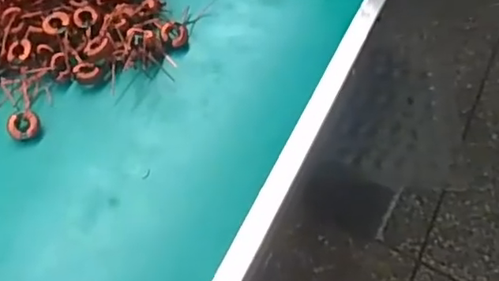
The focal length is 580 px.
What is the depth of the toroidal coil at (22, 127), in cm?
51.5
